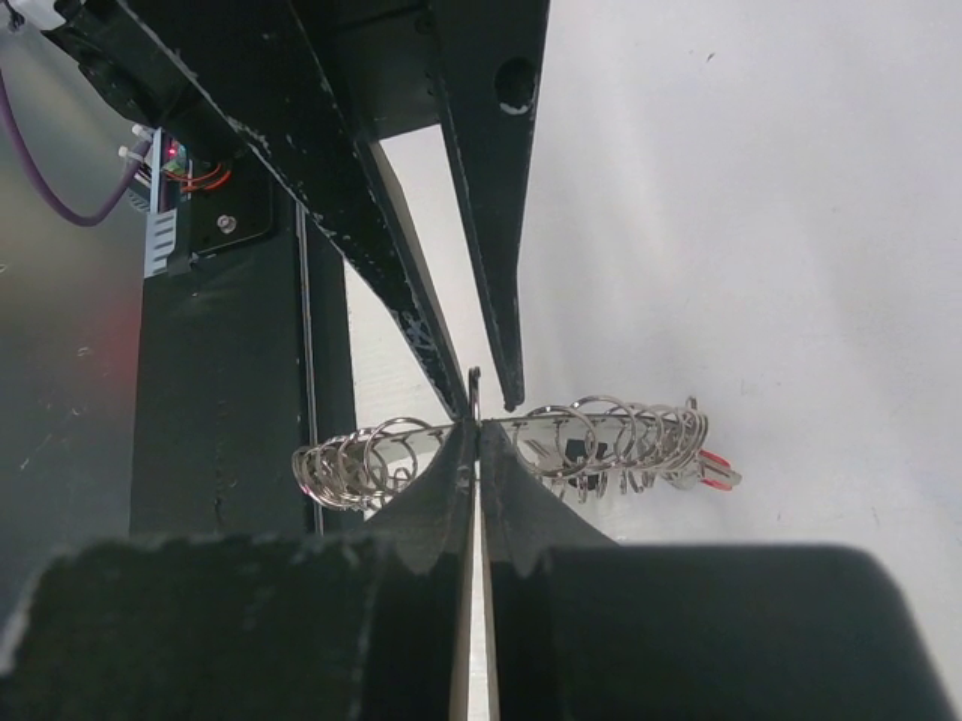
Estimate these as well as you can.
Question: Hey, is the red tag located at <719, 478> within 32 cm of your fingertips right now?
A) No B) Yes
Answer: B

